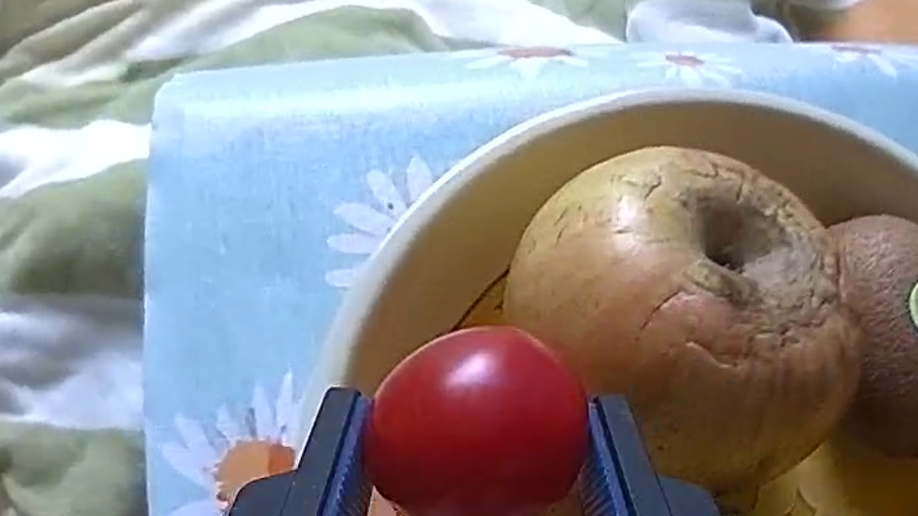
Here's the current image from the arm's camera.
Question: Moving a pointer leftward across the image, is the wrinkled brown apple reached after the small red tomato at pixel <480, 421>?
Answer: No

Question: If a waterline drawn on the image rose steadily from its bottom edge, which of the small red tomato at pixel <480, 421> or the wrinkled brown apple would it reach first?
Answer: The small red tomato

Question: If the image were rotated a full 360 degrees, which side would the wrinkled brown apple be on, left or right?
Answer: Right

